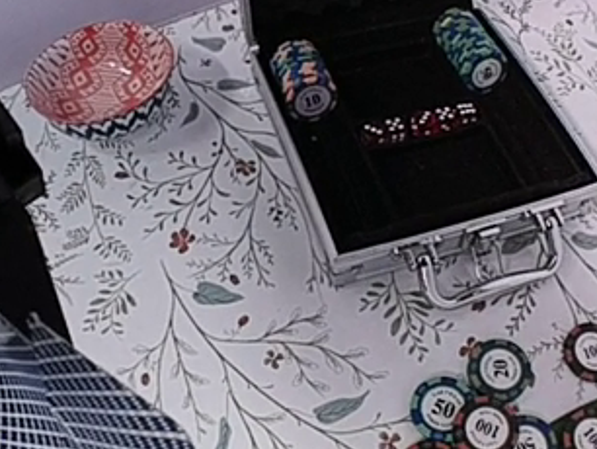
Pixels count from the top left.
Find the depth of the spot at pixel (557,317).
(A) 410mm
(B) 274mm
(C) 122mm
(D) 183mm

(A)

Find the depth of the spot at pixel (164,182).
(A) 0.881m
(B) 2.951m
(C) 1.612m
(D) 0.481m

(D)

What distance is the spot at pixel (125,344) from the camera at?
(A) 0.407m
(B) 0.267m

(A)

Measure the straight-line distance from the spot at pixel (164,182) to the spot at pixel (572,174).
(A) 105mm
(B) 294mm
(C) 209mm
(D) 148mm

(B)

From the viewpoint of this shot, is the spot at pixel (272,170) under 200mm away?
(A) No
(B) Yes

(A)

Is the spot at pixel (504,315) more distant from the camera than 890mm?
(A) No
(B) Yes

(A)

